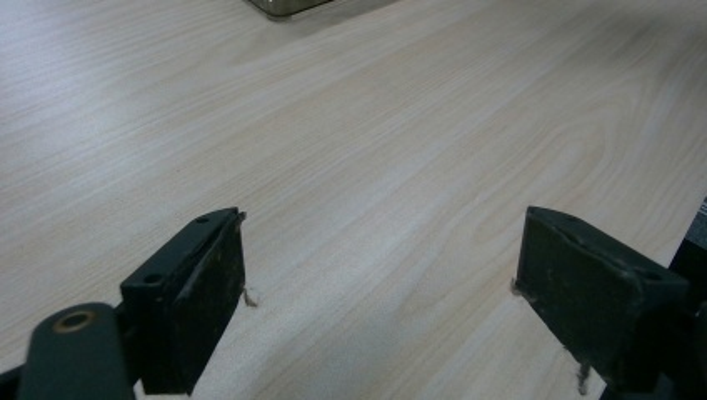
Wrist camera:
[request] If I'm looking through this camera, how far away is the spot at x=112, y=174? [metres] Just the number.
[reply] 0.165
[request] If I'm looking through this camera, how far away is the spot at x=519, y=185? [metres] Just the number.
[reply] 0.183
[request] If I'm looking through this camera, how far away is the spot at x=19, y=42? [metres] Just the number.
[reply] 0.218
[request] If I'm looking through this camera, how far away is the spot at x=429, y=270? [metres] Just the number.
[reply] 0.150
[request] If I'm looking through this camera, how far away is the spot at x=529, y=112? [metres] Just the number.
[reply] 0.220
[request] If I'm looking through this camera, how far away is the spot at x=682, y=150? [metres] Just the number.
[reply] 0.211
